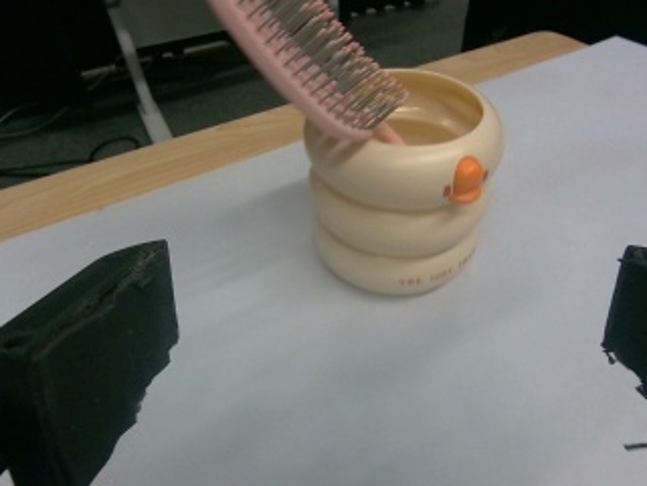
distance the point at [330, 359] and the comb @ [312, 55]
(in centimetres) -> About 14.8 centimeters
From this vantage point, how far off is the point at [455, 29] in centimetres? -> About 207.7 centimeters
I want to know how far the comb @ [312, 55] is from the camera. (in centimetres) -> About 16.2 centimeters
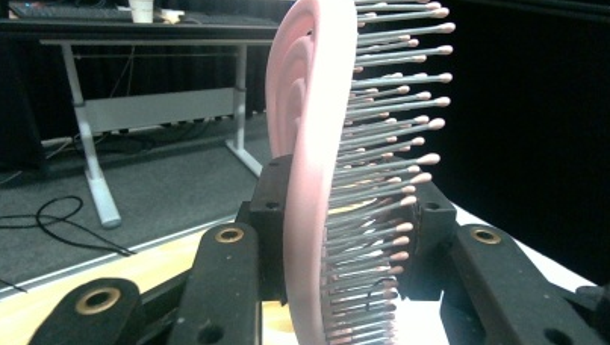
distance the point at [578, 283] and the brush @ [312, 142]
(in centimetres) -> About 57.7 centimeters
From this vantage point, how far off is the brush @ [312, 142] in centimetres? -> About 6.6 centimeters
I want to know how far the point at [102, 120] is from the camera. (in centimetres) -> About 146.8 centimeters
